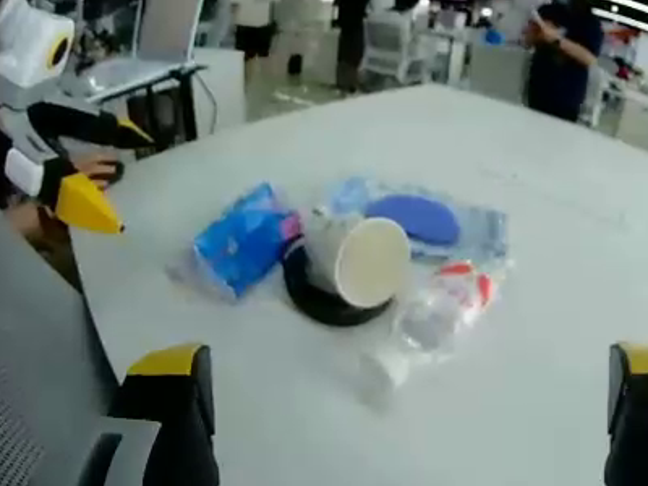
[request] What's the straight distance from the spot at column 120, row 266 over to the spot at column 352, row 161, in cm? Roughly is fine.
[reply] 38
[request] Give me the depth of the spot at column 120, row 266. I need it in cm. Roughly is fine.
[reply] 34
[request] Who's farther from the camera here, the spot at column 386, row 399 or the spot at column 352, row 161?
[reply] spot at column 352, row 161
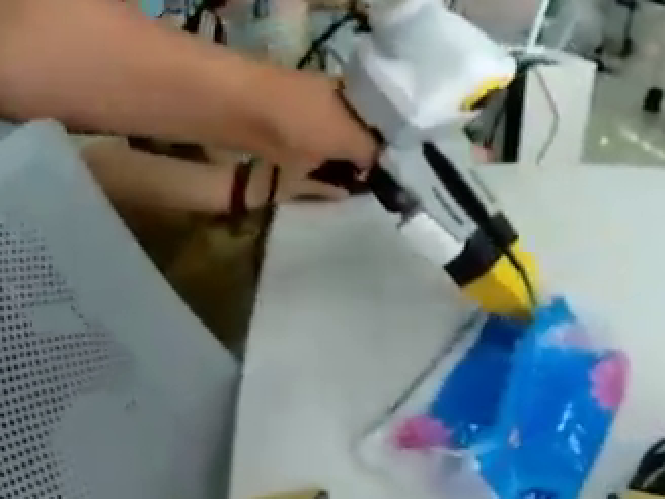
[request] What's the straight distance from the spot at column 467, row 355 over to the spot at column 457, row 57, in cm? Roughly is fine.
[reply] 17
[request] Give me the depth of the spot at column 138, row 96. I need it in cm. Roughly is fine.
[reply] 22
